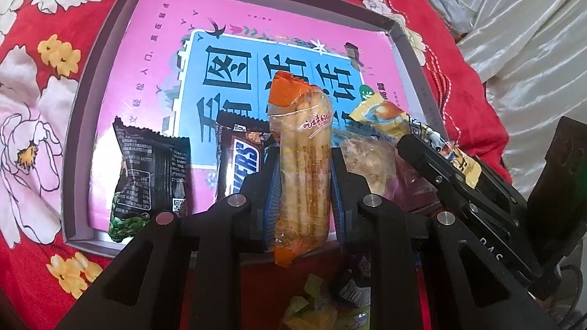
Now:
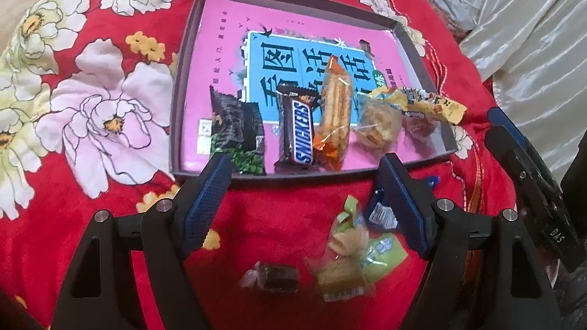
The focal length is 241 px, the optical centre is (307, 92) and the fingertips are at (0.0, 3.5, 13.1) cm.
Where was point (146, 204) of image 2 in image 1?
[55, 267]
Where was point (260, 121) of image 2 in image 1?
[183, 173]
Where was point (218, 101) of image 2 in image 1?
[121, 144]
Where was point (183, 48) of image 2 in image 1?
[93, 58]
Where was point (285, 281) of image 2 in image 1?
out of view
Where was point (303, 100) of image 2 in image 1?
[251, 140]
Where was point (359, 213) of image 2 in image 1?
[324, 293]
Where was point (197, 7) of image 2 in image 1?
out of view
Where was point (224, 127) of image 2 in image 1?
[127, 185]
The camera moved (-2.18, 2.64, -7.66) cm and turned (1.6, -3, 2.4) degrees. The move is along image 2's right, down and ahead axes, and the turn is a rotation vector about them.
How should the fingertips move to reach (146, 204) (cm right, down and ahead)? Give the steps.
In image 1: (55, 267)
Lens distortion: too large to triangulate
Depth ≈ 12.4 cm
Right of the camera ≈ -10.9 cm
Down from the camera ≈ 7.6 cm
From the fingertips = (right, down, depth) − fingertips = (-10.9, 7.6, 12.4) − (0.0, 3.5, 13.1) = (-10.9, 4.1, -0.7) cm
Would the fingertips close on that exact spot? no
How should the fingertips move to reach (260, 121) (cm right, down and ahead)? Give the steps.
In image 1: (183, 173)
Lens distortion: too large to triangulate
Depth ≈ 18.9 cm
Right of the camera = (x − centre x) × depth / focal length = (260 − 307) × 18.9 / 241 = -3.7 cm
Down from the camera = (y − centre y) × depth / focal length = (121 − 92) × 18.9 / 241 = 2.3 cm
From the fingertips = (right, down, depth) − fingertips = (-3.7, 2.3, 18.9) − (0.0, 3.5, 13.1) = (-3.7, -1.2, 5.8) cm
Would the fingertips close on that exact spot? no
